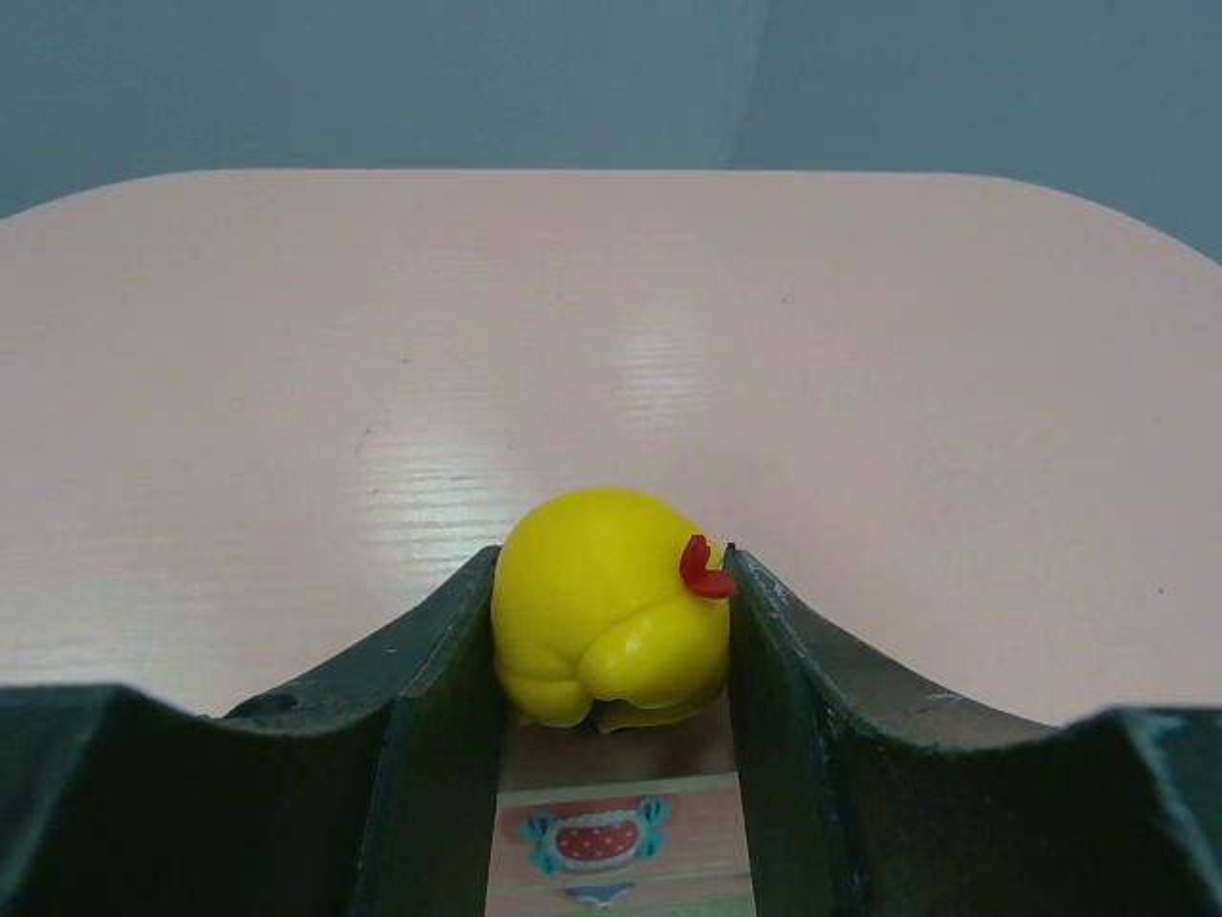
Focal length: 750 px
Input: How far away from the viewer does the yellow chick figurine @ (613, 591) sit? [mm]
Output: Looks like 94 mm.
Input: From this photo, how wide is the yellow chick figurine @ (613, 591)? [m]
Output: The yellow chick figurine @ (613, 591): about 0.033 m.
